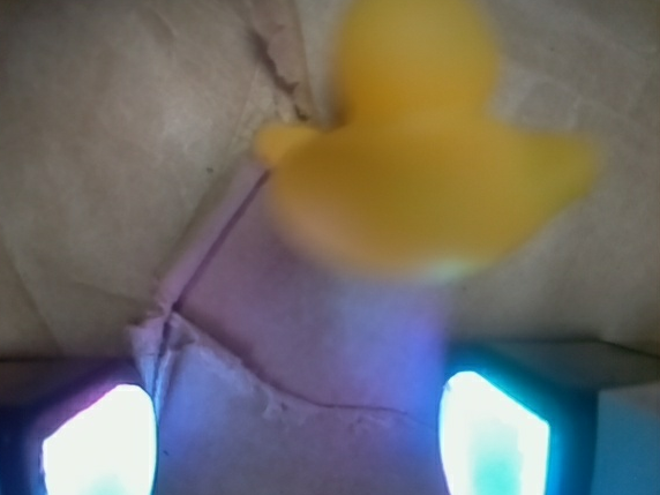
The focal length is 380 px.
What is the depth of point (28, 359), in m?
0.061
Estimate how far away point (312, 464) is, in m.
0.064
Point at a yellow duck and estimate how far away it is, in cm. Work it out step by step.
Position in the image: (424, 186)
Edges: (290, 241), (497, 72)
Span in the image = √((497 - 290)² + (241 - 72)²) = 267 px
Real span ≈ 4.2 cm
Depth = focal length × real span / span in the image = 380 × 4.2 / 267 = 6.0 cm
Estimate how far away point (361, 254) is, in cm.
6.1
